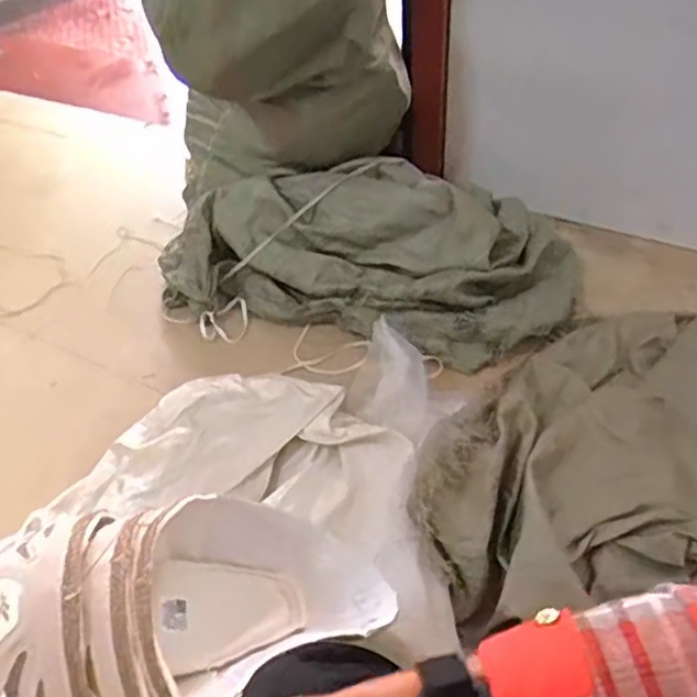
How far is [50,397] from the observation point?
3.822 feet

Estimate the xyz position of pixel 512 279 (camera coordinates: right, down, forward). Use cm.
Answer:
(28.9, -12.1, 123.4)

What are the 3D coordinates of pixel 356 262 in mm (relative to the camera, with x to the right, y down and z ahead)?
(15, -156, 1272)

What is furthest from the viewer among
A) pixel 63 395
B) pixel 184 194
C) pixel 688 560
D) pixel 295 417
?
pixel 184 194

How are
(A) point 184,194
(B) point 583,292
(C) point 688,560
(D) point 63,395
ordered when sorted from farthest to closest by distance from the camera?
(A) point 184,194 → (B) point 583,292 → (D) point 63,395 → (C) point 688,560

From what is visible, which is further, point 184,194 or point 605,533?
point 184,194

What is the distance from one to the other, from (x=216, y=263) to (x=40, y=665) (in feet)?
3.285

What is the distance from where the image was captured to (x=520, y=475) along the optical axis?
37.19 inches

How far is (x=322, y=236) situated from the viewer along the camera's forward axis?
49.72 inches

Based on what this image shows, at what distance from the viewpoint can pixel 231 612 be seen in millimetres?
541

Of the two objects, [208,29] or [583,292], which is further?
[583,292]

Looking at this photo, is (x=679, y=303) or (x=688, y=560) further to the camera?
(x=679, y=303)

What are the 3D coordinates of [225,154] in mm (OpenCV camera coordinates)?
(-250, -395, 1431)

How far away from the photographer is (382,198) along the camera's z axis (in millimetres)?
1254

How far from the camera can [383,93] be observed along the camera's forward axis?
1.359 meters

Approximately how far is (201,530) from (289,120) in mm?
954

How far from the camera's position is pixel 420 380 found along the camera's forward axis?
1087 mm

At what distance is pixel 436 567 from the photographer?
0.839m

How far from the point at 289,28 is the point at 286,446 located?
0.666m

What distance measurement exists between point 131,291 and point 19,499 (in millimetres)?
453

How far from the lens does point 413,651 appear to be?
0.791 m

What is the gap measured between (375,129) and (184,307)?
1.760 ft

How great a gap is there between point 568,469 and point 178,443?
53.4 centimetres
